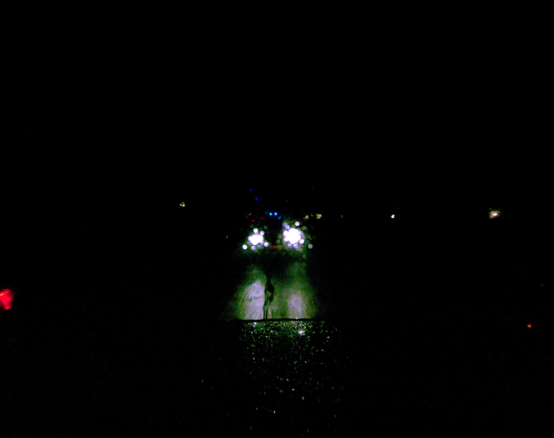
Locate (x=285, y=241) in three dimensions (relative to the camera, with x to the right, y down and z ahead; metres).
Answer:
(0.27, 0.77, 7.35)

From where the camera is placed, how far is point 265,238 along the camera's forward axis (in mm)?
7393

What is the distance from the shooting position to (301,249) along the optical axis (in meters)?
10.3

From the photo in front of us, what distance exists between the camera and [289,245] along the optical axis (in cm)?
789

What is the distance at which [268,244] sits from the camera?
24.4 ft

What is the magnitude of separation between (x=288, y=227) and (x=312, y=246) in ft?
9.40

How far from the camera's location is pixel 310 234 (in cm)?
1967

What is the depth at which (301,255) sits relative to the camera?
854 centimetres

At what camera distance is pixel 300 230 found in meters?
25.0

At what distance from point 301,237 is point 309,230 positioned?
1016 centimetres

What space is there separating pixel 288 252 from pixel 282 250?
223 mm

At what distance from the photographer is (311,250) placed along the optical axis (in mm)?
9828

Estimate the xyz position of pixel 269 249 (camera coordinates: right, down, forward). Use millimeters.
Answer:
(-326, 1027, 7079)

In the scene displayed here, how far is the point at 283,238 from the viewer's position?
743 centimetres

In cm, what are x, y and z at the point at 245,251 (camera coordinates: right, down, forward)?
(-170, 160, 1017)
